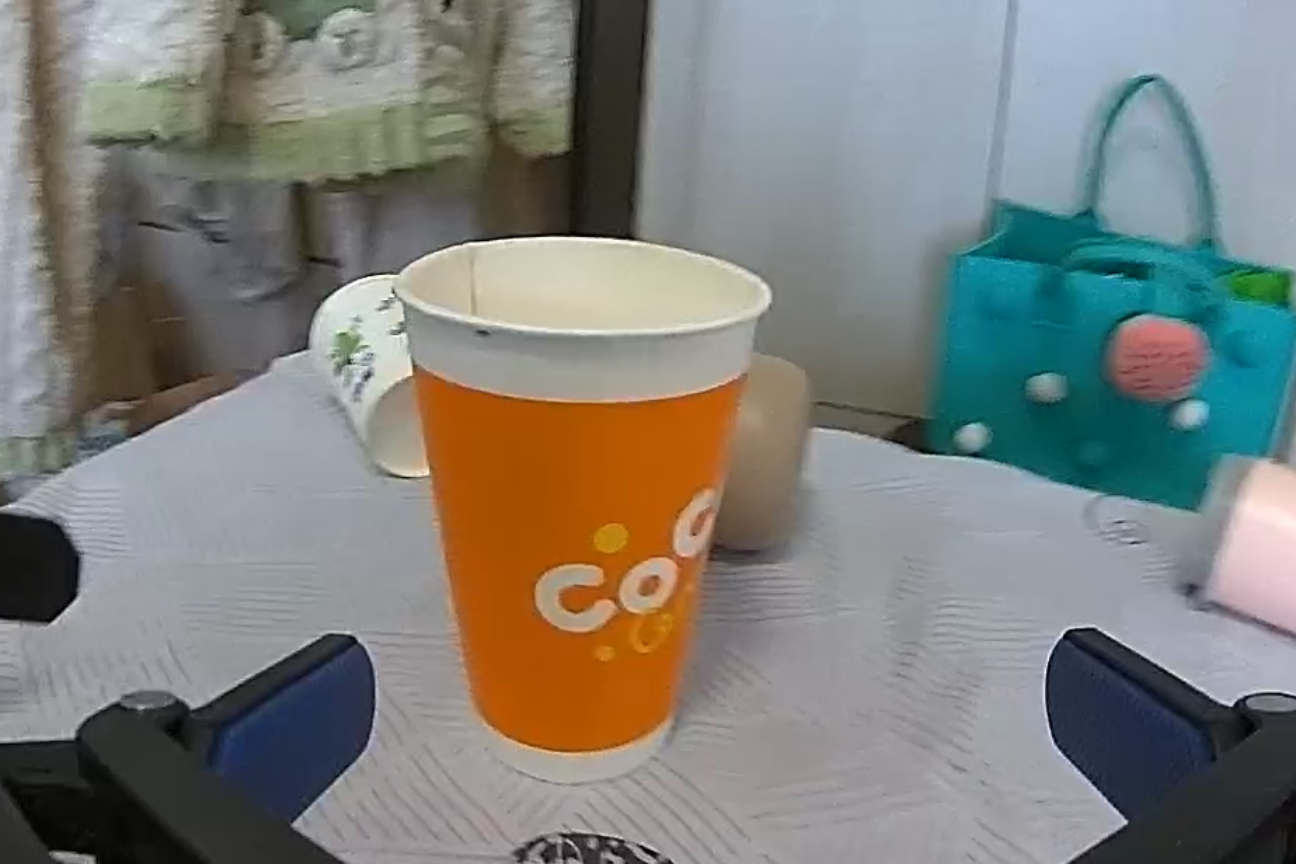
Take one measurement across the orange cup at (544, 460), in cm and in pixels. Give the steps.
Physical size ≈ 13.3 cm
Edge pixels: (484, 721), (595, 239)
Apparent size = √((595 - 484)² + (721 - 239)²) = 495 px
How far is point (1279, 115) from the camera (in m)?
0.858
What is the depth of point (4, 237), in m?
0.789
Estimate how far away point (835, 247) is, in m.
1.008
